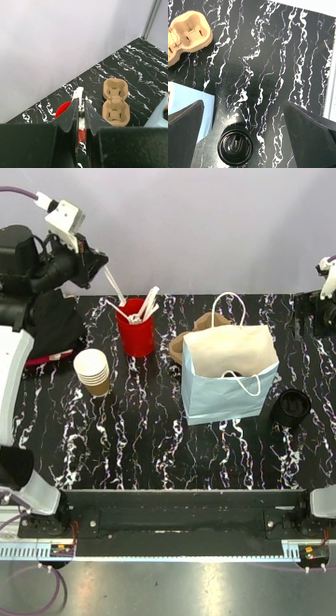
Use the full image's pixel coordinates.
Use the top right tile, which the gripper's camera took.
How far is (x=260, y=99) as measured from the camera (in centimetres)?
43.5

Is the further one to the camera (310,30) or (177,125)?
(310,30)

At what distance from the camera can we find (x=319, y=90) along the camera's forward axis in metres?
0.455

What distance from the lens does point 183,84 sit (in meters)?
0.425

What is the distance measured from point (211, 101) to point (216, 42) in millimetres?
206

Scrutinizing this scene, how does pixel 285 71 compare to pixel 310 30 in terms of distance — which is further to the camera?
pixel 310 30

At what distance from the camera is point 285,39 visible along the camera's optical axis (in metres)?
0.475

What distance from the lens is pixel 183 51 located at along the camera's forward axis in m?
0.392

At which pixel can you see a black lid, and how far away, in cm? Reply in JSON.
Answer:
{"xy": [235, 147], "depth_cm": 34.6}

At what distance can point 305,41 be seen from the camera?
1.573ft

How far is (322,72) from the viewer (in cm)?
46.6

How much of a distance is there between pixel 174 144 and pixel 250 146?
28.1cm

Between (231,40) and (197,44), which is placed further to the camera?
(231,40)

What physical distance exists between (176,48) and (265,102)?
311 mm

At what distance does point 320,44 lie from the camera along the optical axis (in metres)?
0.482

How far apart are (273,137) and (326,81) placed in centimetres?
25.3

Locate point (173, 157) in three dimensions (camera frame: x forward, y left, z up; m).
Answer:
(0.083, 0.050, -0.047)

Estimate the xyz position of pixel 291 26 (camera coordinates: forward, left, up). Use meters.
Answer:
(0.485, -0.138, 0.202)
